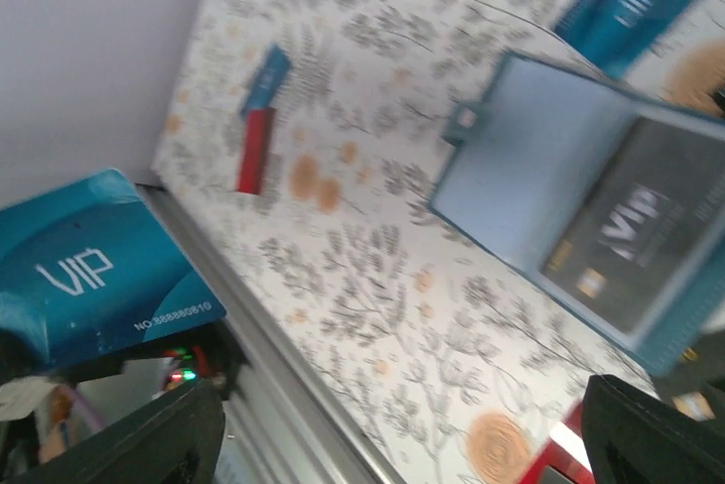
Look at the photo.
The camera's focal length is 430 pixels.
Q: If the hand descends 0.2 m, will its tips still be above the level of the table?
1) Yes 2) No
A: 2) No
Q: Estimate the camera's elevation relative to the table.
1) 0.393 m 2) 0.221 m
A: 2) 0.221 m
